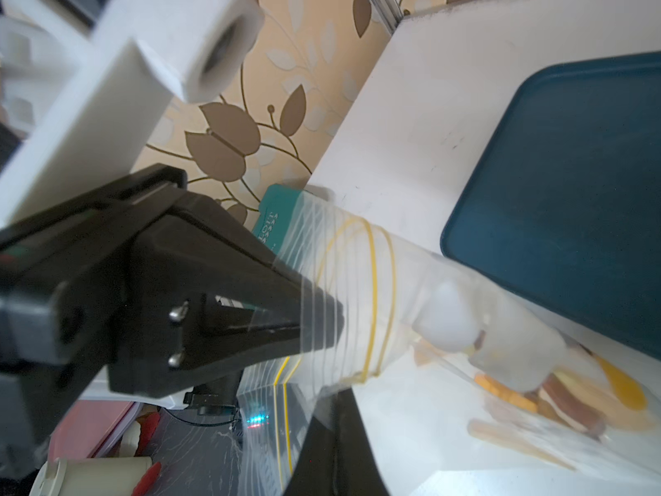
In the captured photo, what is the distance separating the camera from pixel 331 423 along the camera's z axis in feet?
0.250

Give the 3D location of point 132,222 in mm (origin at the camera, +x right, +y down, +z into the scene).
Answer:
(-68, -8, 96)

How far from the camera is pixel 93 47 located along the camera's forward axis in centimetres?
7.6

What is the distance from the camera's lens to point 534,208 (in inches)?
11.90

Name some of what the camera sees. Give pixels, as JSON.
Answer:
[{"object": "cookies", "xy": [564, 399]}]

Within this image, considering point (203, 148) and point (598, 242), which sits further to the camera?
point (203, 148)

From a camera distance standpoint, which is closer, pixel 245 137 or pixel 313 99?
pixel 245 137

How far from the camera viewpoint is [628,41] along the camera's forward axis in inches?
11.81

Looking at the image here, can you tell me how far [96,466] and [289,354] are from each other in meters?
0.699

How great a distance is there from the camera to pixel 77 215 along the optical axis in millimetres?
88

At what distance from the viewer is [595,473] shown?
0.213 meters

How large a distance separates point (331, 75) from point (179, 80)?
2.154ft

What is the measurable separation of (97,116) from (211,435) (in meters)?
0.553

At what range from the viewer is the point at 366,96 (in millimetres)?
604

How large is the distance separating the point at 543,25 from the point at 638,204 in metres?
0.282

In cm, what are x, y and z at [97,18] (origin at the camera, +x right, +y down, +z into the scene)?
(-6.5, -5.9, 7.6)

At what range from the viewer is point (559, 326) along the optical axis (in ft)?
0.855

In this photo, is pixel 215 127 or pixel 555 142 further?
pixel 215 127
